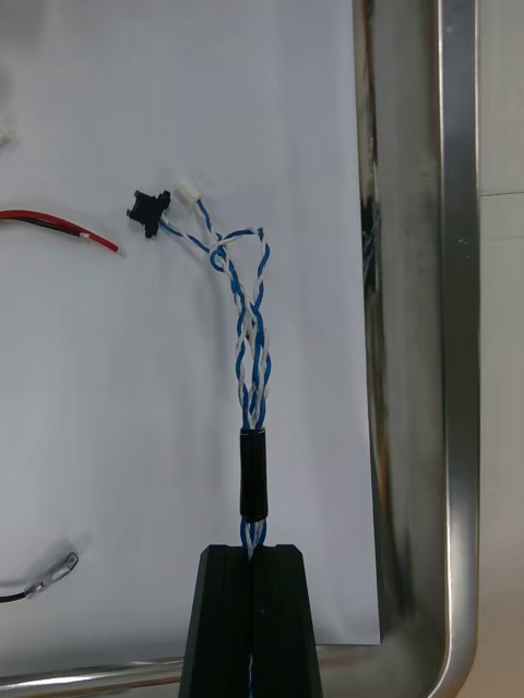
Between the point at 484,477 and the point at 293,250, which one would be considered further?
the point at 484,477

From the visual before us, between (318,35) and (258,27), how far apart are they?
1.9 centimetres

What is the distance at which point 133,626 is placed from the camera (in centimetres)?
16.7

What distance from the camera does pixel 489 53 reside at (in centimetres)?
13.9

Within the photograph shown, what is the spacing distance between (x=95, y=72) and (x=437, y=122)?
0.333 ft

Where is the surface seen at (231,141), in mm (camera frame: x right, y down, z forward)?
(-7, -66, 137)

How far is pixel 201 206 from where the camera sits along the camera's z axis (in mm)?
140

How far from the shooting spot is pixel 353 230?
0.475 feet

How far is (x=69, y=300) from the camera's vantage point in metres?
0.142

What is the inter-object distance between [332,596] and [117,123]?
0.188 m

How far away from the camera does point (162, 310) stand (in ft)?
0.476

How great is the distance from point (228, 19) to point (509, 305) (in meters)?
0.134

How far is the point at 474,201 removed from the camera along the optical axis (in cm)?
11.7

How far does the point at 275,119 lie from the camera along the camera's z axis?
0.137 m

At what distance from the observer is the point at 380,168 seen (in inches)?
5.47

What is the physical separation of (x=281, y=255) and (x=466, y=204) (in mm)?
57

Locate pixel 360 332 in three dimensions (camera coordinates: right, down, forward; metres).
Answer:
(0.038, -0.006, 0.151)

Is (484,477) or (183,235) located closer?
(183,235)

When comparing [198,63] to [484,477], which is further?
[484,477]

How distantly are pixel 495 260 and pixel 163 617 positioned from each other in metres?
0.183

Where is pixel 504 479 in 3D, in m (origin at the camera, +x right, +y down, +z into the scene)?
(0.100, 0.052, 0.169)
